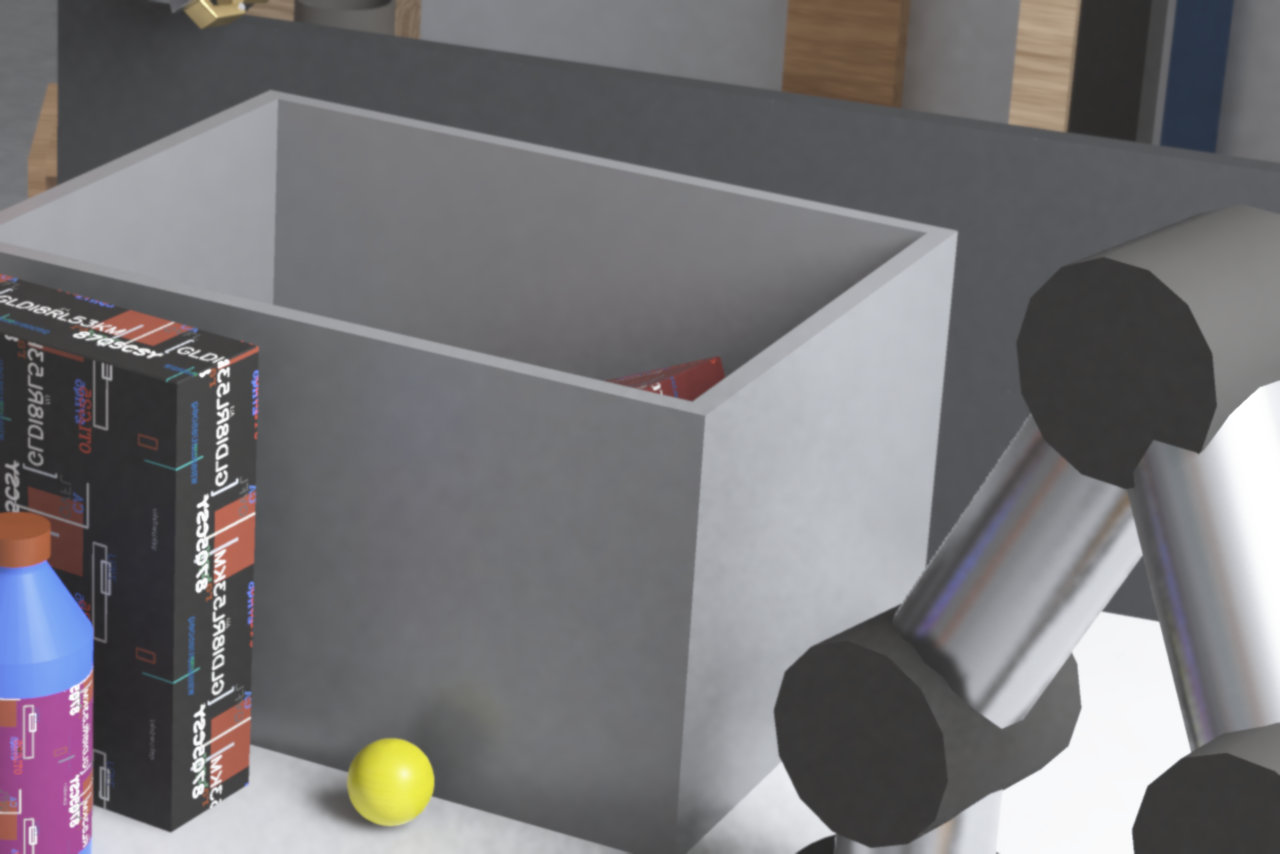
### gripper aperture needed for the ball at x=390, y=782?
The ball at x=390, y=782: about 0.04 metres.

